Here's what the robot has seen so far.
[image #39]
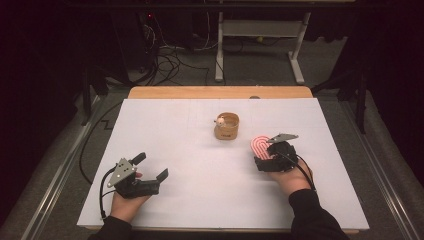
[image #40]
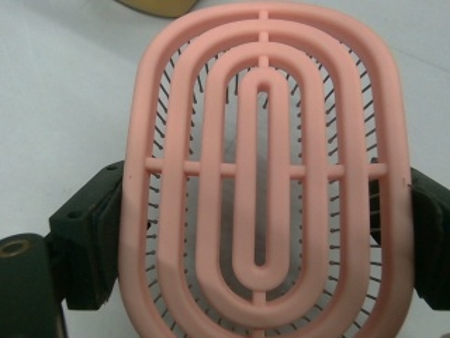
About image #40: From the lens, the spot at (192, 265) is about 0.12 metres away.
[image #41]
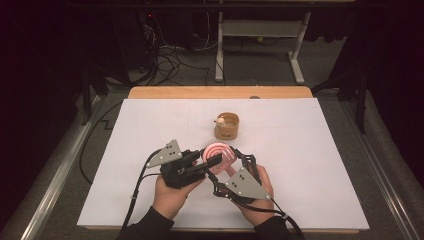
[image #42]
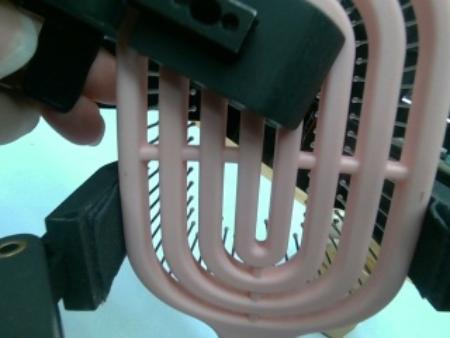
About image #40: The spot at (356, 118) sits 0.07 metres from the camera.
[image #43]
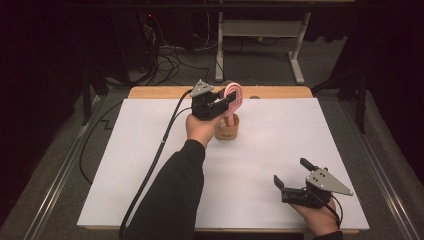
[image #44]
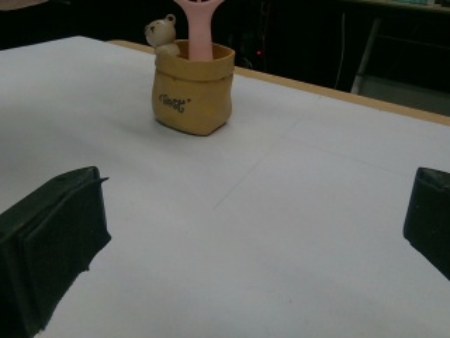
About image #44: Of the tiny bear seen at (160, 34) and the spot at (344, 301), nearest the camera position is the spot at (344, 301).
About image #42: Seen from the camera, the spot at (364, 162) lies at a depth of 0.07 metres.
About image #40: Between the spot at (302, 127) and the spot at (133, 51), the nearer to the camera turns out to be the spot at (302, 127).
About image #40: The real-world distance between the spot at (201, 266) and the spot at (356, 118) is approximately 0.05 metres.
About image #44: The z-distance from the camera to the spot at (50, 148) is 0.28 metres.
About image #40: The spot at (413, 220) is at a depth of 0.07 metres.
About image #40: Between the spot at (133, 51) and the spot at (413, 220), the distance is 0.16 metres.
